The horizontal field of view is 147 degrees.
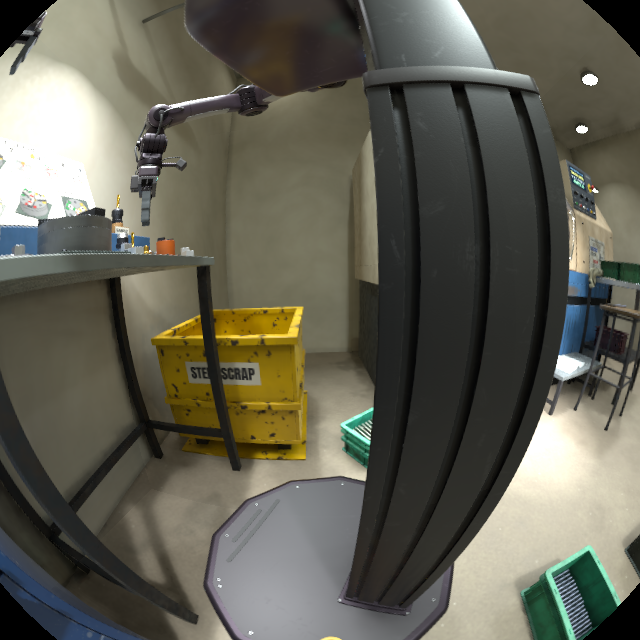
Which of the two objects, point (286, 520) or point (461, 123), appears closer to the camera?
point (461, 123)

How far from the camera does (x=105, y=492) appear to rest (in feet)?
1.657

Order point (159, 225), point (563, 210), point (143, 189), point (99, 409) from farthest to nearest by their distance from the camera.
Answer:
point (159, 225) > point (99, 409) > point (143, 189) > point (563, 210)

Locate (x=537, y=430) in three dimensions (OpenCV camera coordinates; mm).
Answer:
(1169, 594, 884)

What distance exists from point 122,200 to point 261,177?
151.8 cm

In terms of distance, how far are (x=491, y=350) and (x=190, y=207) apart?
1724 mm

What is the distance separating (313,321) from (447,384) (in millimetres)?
2155

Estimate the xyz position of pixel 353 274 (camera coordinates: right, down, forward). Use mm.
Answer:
(300, -407, 2194)

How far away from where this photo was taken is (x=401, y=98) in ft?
0.327

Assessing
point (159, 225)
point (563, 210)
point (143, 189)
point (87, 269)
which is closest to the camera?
point (563, 210)

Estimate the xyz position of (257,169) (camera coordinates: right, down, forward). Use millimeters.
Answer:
(-574, -1382, 1955)

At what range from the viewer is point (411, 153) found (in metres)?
0.108

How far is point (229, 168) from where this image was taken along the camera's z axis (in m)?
1.938

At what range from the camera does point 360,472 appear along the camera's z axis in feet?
2.863

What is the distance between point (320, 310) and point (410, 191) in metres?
2.140

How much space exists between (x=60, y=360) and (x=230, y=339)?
2.004ft

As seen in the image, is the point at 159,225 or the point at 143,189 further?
the point at 159,225

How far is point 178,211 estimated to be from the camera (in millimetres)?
1210

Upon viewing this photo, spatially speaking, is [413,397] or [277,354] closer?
[413,397]

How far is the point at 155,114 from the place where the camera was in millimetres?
363

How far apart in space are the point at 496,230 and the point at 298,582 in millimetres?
573

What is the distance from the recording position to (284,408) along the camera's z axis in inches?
35.18

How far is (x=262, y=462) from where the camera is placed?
36.80 inches
